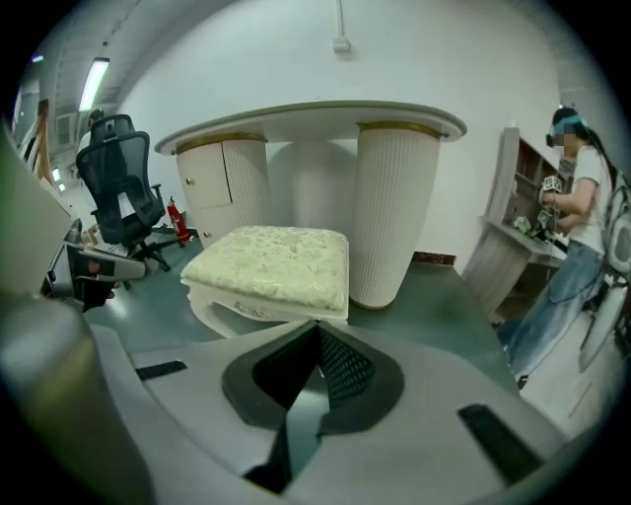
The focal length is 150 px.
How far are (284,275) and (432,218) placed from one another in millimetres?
998

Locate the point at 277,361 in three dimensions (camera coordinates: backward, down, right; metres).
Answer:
(-0.068, 0.059, -0.021)

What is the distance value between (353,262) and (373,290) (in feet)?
0.489

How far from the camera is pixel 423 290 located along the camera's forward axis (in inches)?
29.81

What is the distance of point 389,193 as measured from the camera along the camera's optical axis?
0.407 meters

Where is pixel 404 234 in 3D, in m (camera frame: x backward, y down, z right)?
(-0.458, -0.055, 0.296)

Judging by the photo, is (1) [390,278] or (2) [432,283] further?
(2) [432,283]

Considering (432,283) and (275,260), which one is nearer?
(275,260)

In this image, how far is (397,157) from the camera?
34.4 centimetres

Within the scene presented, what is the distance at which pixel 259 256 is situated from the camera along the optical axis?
28.1 centimetres

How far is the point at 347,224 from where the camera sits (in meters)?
0.943

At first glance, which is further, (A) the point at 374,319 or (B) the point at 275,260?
(A) the point at 374,319

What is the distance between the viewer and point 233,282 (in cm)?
24.0

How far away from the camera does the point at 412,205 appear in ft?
1.324

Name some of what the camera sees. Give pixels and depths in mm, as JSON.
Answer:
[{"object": "stool", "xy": [272, 262], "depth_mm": 268}]

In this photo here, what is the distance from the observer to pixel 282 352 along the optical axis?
71 millimetres

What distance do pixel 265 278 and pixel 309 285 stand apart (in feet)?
0.244

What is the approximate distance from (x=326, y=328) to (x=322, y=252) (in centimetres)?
20.3
